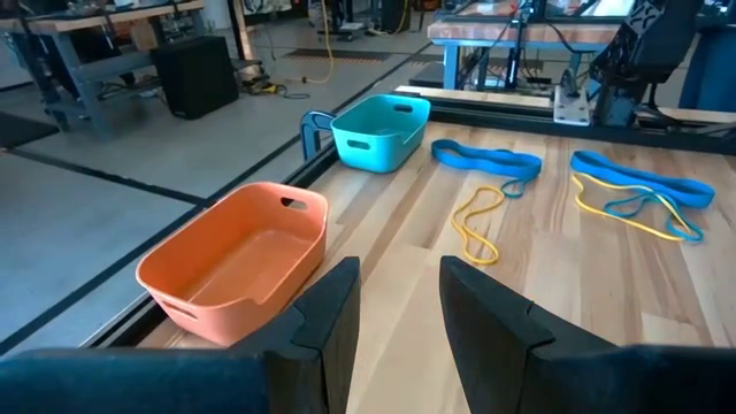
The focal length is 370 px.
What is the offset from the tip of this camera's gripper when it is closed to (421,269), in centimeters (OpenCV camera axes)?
(3.8, 3.7, 24.1)

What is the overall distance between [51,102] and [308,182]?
363.7cm

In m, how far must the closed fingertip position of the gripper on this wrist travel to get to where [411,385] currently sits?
0.180

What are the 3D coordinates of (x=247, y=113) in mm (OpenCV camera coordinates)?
(-1064, -840, 3224)

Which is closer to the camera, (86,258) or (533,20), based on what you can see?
(533,20)

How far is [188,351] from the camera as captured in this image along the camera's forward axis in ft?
0.115

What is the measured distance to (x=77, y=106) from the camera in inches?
115.28

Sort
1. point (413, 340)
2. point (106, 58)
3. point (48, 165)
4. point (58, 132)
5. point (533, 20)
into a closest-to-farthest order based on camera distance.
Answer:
point (413, 340)
point (533, 20)
point (48, 165)
point (106, 58)
point (58, 132)

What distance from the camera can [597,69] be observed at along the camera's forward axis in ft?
1.824

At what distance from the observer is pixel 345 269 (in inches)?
3.71

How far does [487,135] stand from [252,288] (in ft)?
1.419

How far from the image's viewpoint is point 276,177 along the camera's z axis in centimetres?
227.7

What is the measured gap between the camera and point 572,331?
0.209 ft

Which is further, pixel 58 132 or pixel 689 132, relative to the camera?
pixel 58 132

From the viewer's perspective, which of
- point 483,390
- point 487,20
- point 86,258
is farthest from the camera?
point 86,258

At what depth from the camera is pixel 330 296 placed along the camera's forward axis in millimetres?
78

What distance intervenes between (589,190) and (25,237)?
98.30 inches

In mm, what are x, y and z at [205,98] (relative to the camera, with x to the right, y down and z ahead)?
(-1428, -967, 3206)

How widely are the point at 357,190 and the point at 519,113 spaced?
34.1 cm

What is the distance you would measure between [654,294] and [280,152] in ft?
8.065

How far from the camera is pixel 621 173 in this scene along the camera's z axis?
45.3cm

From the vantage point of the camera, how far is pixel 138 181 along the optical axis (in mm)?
2322

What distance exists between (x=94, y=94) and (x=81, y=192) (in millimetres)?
960

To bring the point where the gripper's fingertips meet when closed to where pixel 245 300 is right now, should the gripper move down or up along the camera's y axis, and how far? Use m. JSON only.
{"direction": "down", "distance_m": 0.042}

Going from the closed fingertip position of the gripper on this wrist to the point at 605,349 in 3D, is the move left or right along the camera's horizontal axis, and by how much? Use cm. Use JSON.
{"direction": "right", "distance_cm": 2.7}

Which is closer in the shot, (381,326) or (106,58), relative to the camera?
(381,326)

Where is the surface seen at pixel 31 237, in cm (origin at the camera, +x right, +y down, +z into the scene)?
(-173.5, 14.0, 188.7)
